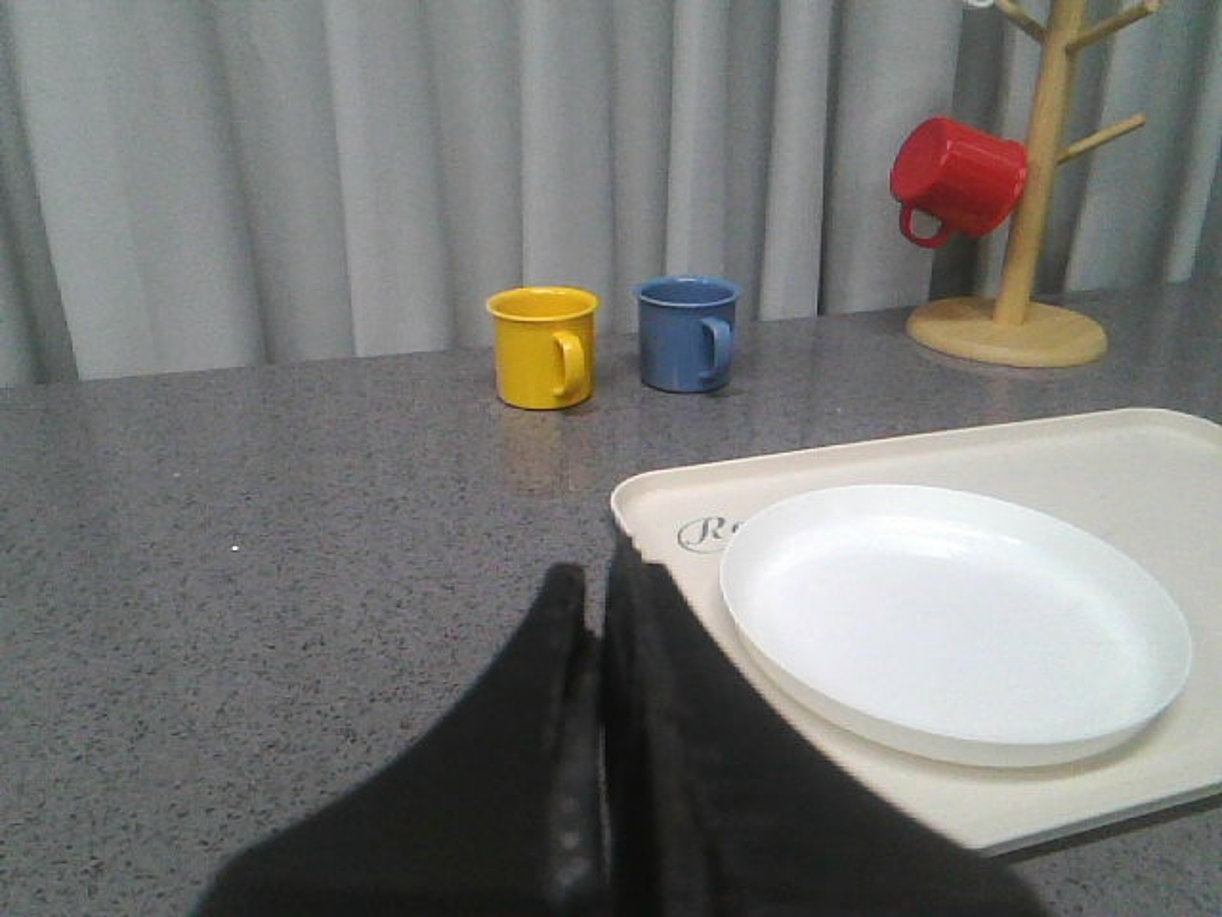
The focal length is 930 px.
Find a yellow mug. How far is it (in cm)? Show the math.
Position in the image: (545, 323)
Edge pixels: (495, 347), (592, 347)
Apparent size = 592 - 495 = 97 px
Actual size ≈ 6.7 cm
Distance from the camera = focal length * actual size / apparent size = 930 * 6.7 / 97 = 64.2 cm
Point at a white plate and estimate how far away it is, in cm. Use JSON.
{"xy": [957, 625], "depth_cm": 40.3}
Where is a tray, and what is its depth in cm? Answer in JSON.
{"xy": [1131, 476], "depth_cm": 53.9}
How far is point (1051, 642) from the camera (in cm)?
39.1
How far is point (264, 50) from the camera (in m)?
0.67
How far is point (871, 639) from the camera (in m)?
0.40
